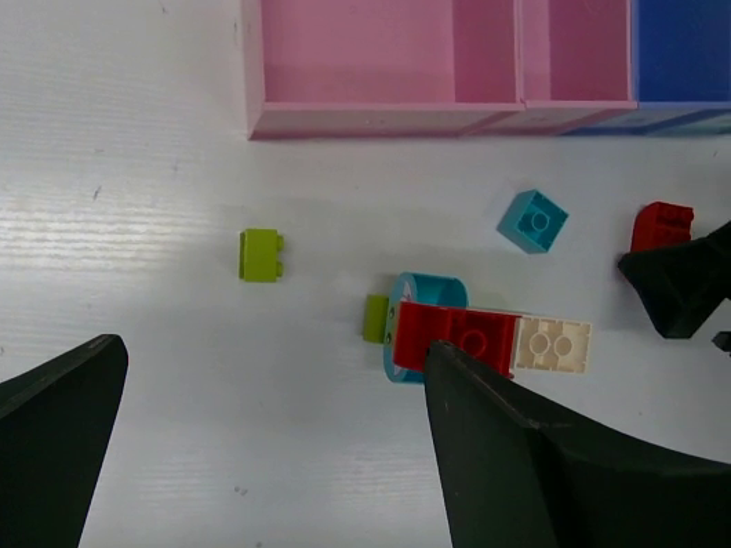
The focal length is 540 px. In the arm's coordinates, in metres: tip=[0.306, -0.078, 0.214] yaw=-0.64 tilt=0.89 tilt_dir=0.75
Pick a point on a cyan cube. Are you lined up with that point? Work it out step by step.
Cyan cube: at (533, 221)
Spot straight below the gripper: (214, 312)
Offset right in the picture ≈ 0.212 m
Offset up in the picture ≈ 0.062 m
Picture right, in the arm's axes = (cos(yaw), sin(yaw)) = (cos(-0.64), sin(-0.64)) = (0.802, -0.597)
Picture up, in the arm's axes = (-sin(yaw), cos(yaw)) = (0.597, 0.802)
Move = offset right × picture right + offset up × picture up = 0.212 × (0.802, -0.597) + 0.062 × (0.597, 0.802) = (0.207, -0.077) m
New position = tip + move = (0.306, -0.078) + (0.207, -0.077) = (0.513, -0.155) m
Length of the move = √(0.207² + (-0.077)²) = 0.221 m
Lined up (within 0.02 m)? 0.221 ≥ 0.02, so no
